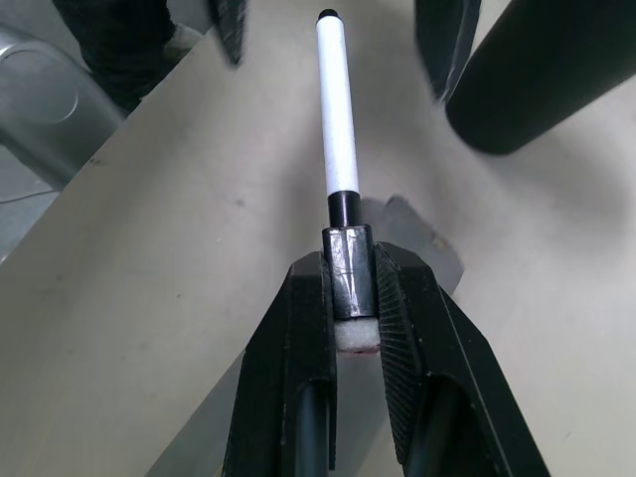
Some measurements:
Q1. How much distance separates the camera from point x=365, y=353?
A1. around 8.9 cm

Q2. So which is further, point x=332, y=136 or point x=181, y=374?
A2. point x=181, y=374

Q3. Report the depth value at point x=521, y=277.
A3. around 21.1 cm

